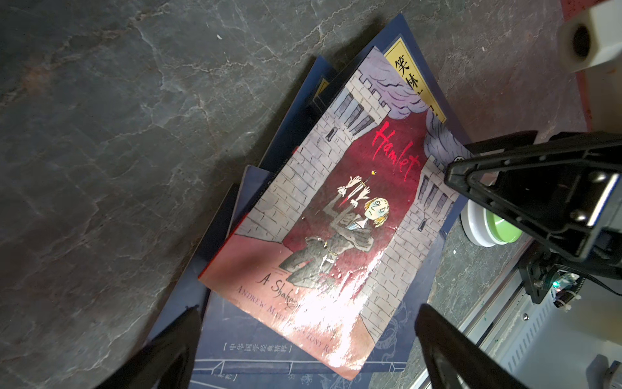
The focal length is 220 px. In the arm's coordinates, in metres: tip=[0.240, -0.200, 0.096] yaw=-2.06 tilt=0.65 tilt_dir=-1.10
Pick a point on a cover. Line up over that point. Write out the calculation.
Cover: pixel (316, 265)
Going straight down, the gripper lands at: (275, 278)
Gap right in the image ~ 0.029 m
Gap up in the image ~ 0.005 m
Image right, in the arm's axes = (cos(yaw), sin(yaw)) = (cos(-2.06), sin(-2.06)) = (-0.470, -0.883)
Image up, in the arm's axes = (-sin(yaw), cos(yaw)) = (0.883, -0.470)
Move = gap right * image right + gap up * image up = 0.029 * (-0.470, -0.883) + 0.005 * (0.883, -0.470) = (-0.009, -0.028) m
New position = tip + move = (0.240, -0.200) + (-0.009, -0.028) = (0.231, -0.228) m
Distance to move = sqrt((-0.009)**2 + (-0.028)**2) = 0.029 m
Lined up before the move (within 0.02 m)? 0.029 >= 0.02, so no
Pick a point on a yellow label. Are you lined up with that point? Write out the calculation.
Yellow label: pixel (398, 57)
Going straight down, the gripper lands at: (275, 278)
Gap right in the image ~ 0.120 m
Gap up in the image ~ 0.175 m
Image right, in the arm's axes = (cos(yaw), sin(yaw)) = (cos(-2.06), sin(-2.06)) = (-0.470, -0.883)
Image up, in the arm's axes = (-sin(yaw), cos(yaw)) = (0.883, -0.470)
Move = gap right * image right + gap up * image up = 0.120 * (-0.470, -0.883) + 0.175 * (0.883, -0.470) = (0.098, -0.188) m
New position = tip + move = (0.240, -0.200) + (0.098, -0.188) = (0.338, -0.388) m
Distance to move = sqrt(0.098**2 + (-0.188)**2) = 0.212 m
Lined up (within 0.02 m)? 0.212 >= 0.02, so no
